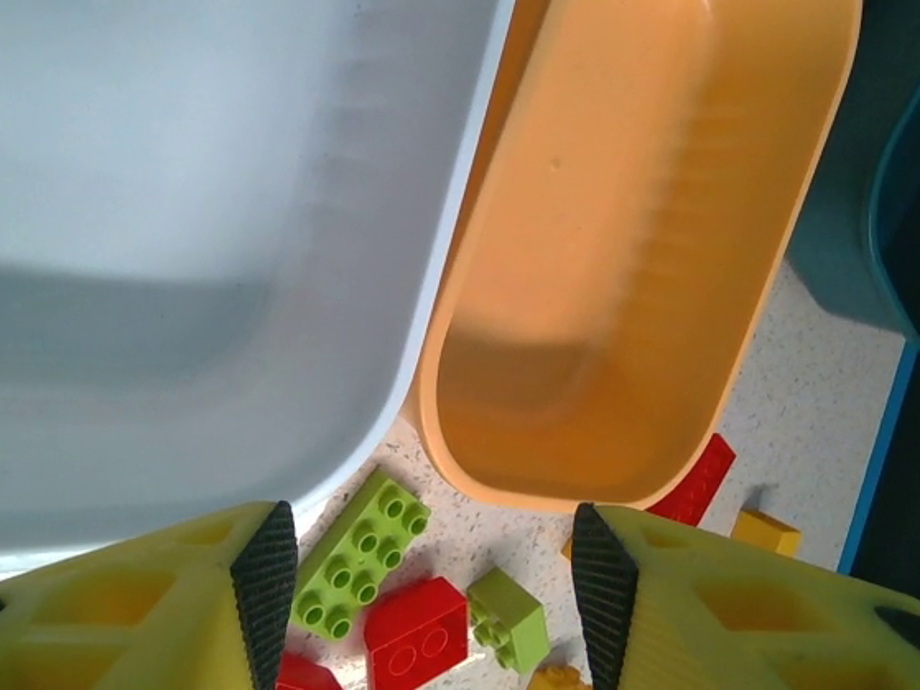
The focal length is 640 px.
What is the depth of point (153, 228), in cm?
18.3
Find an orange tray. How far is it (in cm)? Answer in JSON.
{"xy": [641, 203], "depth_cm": 29.3}
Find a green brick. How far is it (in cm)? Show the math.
Location: (361, 554)
Edge pixels: (302, 628), (407, 488)
Apparent size = √((407 − 302)² + (628 − 488)²) = 175 px
Physical size ≈ 6.4 cm
Depth = focal length × physical size / apparent size = 640 × 6.4 / 175 = 23.4 cm
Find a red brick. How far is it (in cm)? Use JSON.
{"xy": [423, 633], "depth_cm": 26.1}
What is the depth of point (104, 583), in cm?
6.8
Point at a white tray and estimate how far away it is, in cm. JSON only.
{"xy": [148, 153], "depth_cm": 17.8}
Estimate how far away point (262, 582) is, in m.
0.077
